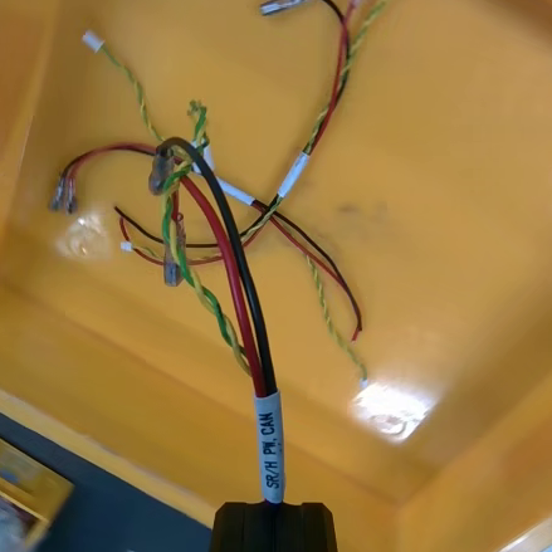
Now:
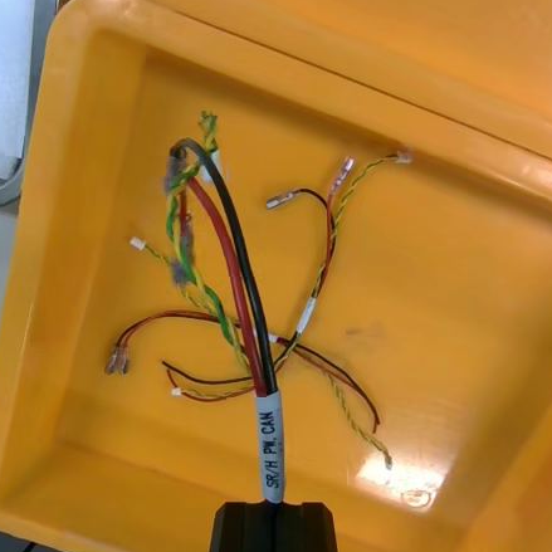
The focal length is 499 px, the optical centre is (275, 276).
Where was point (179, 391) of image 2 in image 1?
[129, 246]
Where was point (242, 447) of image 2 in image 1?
[197, 326]
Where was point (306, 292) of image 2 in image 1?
[297, 144]
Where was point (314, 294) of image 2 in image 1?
[307, 149]
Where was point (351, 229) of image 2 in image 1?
[371, 63]
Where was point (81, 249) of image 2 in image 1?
[14, 31]
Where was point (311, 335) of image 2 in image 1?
[296, 203]
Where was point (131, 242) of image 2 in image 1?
[84, 36]
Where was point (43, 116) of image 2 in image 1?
out of view
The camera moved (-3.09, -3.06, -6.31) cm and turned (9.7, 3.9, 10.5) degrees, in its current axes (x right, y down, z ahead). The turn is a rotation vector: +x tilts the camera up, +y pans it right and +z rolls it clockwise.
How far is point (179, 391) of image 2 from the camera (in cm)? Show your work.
Match in image 1: (129, 246)
Lens distortion: small
With the camera's turn undone = (129, 246) rotated by (-9.7, -3.9, -10.5) degrees = (95, 362)
Parallax in x = 95 − 179 = -84 px
Pixels from centre = 95 − 275 = -180 px
Depth = (focal length × move right − pixels from centre × move ahead) ÷ parallax = (499 × (-3.09) − (-180) × (-6.31)) ÷ (-84) = (-1541.91 − 1135.8) ÷ (-84) = -2677.71 ÷ (-84) = 31.9 cm
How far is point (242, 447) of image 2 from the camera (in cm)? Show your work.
Match in image 1: (197, 326)
Lens distortion: small
With the camera's turn undone = (197, 326) rotated by (-9.7, -3.9, -10.5) degrees = (177, 432)
Parallax in x = 177 − 242 = -65 px
Pixels from centre = 177 − 275 = -98 px
Depth = (focal length × move right − pixels from centre × move ahead) ÷ parallax = (499 × (-3.09) − (-98) × (-6.31)) ÷ (-65) = (-1541.91 − 618.38) ÷ (-65) = -2160.29 ÷ (-65) = 33.2 cm
